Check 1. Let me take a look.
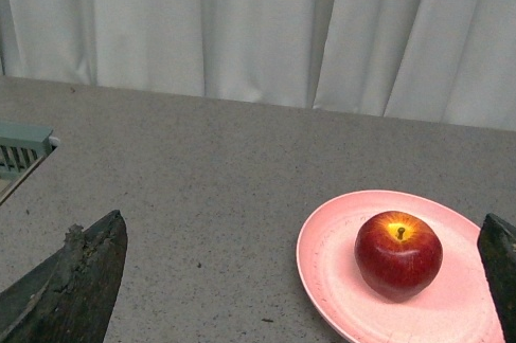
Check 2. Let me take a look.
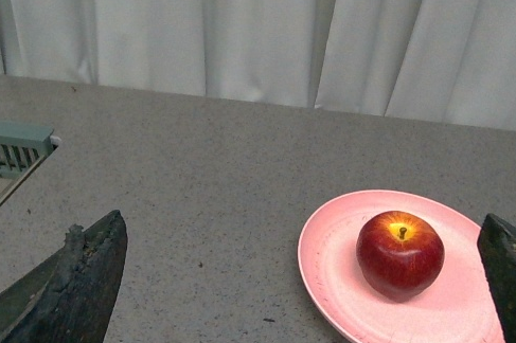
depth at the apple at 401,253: 38.4 cm
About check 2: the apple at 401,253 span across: 7.9 cm
